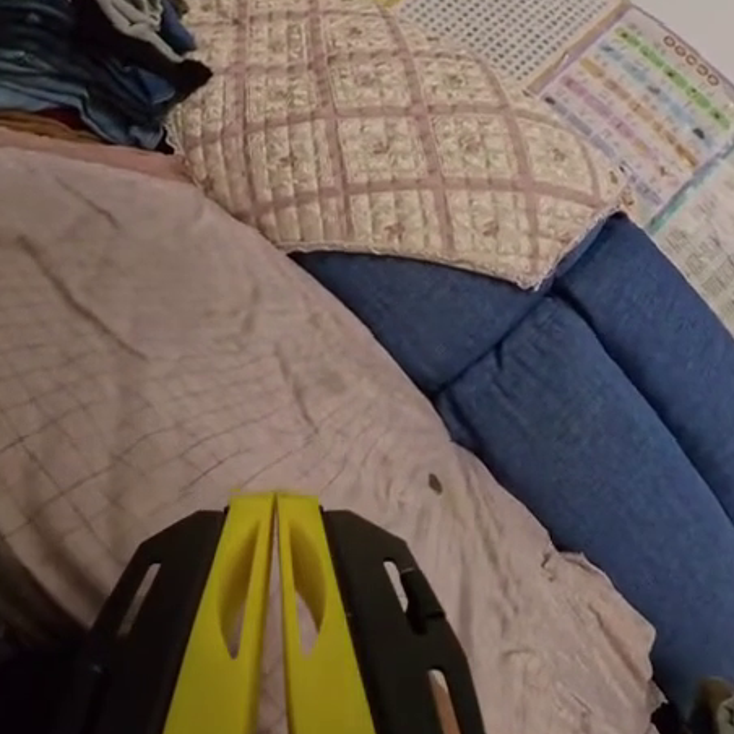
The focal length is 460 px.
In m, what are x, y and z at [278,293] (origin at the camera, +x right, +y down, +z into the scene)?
(-0.157, -0.138, 0.834)

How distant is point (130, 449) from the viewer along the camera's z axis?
0.935 ft

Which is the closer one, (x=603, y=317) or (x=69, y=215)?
(x=69, y=215)

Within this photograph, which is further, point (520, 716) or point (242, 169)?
point (242, 169)

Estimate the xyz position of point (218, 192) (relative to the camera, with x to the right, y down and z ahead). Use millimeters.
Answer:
(-332, -429, 1044)

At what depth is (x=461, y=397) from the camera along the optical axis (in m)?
1.02

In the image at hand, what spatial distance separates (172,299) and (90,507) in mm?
340

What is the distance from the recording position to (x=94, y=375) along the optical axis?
31.7cm

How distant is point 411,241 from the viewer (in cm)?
98.9

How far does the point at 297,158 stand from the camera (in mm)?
1009

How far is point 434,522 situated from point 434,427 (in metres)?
0.35

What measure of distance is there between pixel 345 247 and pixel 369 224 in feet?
0.23

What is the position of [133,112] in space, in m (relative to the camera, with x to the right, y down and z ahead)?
(-0.477, -0.600, 0.891)

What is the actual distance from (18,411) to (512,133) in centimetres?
114.1

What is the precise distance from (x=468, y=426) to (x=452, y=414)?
0.05 m

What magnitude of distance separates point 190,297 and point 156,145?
677 mm

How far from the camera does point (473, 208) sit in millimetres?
1008

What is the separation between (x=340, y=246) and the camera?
100.3 cm

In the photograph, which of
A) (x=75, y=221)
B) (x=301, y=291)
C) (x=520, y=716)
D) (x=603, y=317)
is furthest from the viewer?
(x=603, y=317)

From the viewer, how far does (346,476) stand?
0.48 metres

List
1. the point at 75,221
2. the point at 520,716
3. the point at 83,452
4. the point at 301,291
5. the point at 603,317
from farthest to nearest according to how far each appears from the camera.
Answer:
the point at 603,317 > the point at 301,291 > the point at 75,221 > the point at 520,716 > the point at 83,452

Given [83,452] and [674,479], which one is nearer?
[83,452]

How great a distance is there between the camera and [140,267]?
53.7 cm
